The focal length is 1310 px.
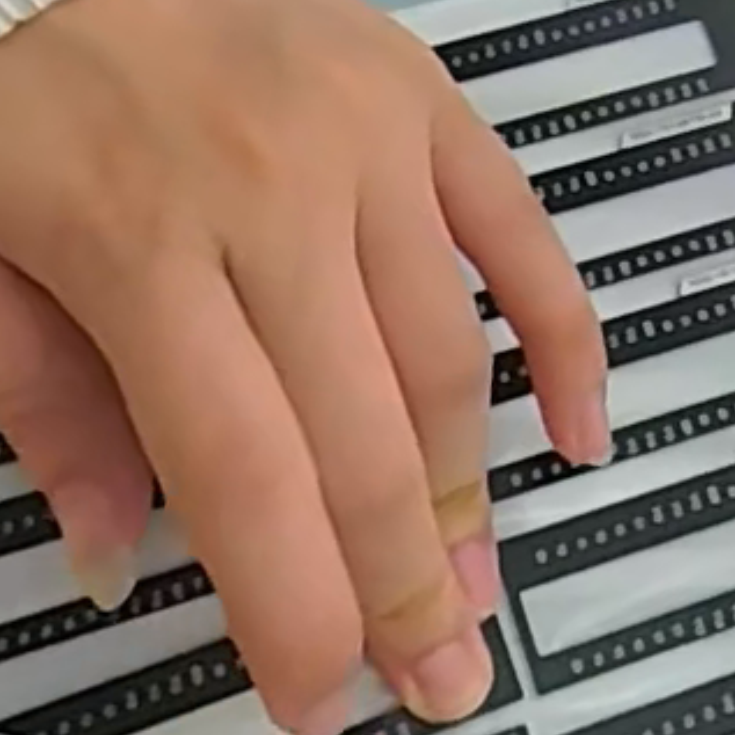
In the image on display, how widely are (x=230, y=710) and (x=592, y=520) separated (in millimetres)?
66

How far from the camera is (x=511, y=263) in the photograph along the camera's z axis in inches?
7.91

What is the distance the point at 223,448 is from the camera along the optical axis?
0.564 ft

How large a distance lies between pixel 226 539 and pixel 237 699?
0.058 metres

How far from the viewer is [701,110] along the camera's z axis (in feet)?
0.817

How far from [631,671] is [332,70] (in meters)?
0.108

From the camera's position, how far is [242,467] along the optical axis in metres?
0.171

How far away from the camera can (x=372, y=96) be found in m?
0.201

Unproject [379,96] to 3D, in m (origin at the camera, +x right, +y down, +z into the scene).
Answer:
(0.002, -0.042, 0.202)

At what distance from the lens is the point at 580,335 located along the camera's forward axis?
202 millimetres

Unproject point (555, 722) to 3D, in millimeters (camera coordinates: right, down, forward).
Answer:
(31, 57, 217)

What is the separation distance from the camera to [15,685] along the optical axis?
22.7 centimetres

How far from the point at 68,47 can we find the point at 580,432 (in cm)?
9.8

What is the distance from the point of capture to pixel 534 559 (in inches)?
8.87

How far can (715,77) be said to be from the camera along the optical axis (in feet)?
0.820

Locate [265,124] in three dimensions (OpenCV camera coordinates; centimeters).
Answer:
(-1.5, -3.6, 19.4)

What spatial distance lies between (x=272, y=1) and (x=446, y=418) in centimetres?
7.3
